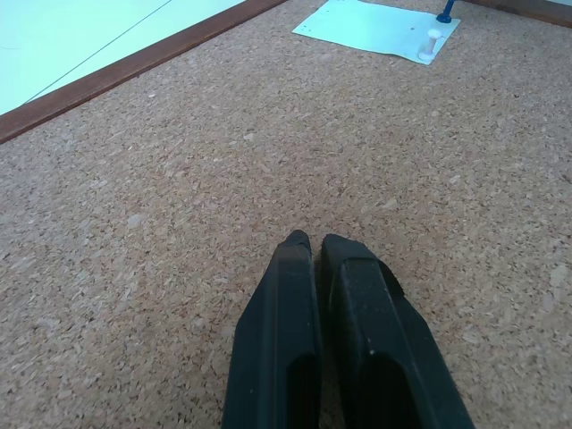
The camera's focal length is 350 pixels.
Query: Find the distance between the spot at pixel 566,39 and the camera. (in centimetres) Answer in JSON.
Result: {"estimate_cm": 16.4}
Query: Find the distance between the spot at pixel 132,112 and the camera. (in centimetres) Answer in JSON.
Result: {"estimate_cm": 15.3}
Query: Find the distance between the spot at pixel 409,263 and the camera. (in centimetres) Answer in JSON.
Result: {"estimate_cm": 9.9}
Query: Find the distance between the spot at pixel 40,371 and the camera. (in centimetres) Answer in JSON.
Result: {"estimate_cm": 8.9}
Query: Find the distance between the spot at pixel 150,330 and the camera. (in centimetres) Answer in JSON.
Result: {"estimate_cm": 9.3}
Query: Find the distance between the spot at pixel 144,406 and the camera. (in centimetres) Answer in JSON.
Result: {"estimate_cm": 8.2}
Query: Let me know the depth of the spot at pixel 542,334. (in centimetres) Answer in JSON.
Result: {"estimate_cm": 8.5}
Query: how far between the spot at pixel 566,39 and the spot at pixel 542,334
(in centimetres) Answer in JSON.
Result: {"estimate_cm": 15.4}
